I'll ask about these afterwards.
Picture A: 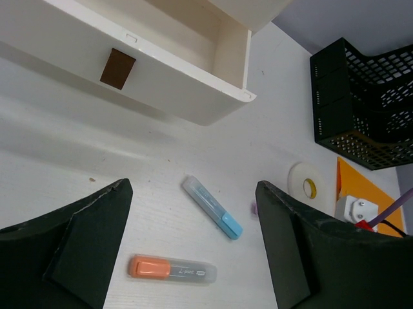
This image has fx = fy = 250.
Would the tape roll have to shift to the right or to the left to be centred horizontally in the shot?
Left.
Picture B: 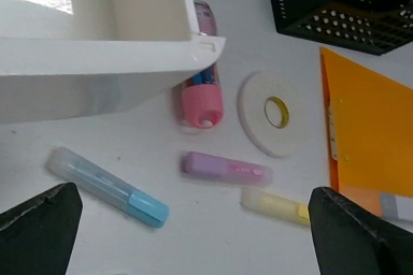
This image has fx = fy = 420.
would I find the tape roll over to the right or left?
Right.
